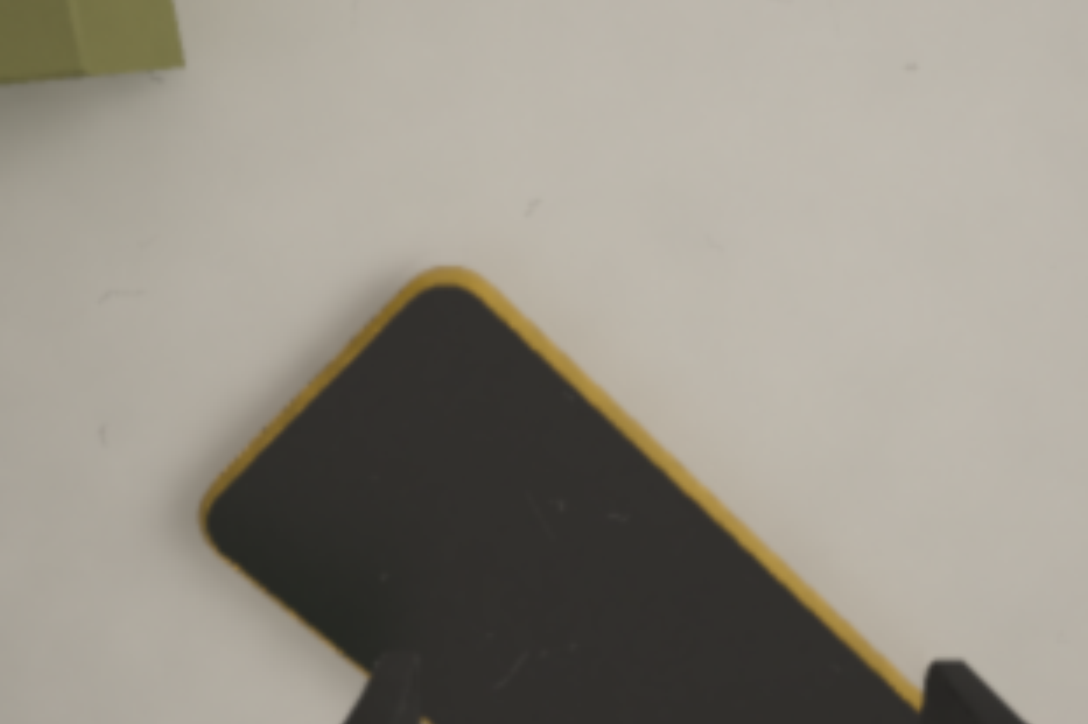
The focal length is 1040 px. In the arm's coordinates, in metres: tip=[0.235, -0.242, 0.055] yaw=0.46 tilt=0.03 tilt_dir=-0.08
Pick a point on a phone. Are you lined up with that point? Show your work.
Phone: pixel (575, 613)
Spot straight below the gripper: (598, 342)
Error right in the image ~ -0.004 m
Error up in the image ~ -0.053 m
Image right, in the arm's axes = (cos(yaw), sin(yaw)) = (cos(0.46), sin(0.46)) = (0.896, 0.444)
Image up, in the arm's axes = (-sin(yaw), cos(yaw)) = (-0.444, 0.896)
Move = error right * image right + error up * image up = -0.004 * (0.896, 0.444) + (-0.053) * (-0.444, 0.896) = (0.020, -0.049) m
Target = tip + move = (0.235, -0.242) + (0.020, -0.049) = (0.255, -0.291) m
Distance to move = sqrt(0.020**2 + (-0.049)**2) = 0.053 m
Lined up (within 0.02 m)? 0.053 >= 0.02, so no
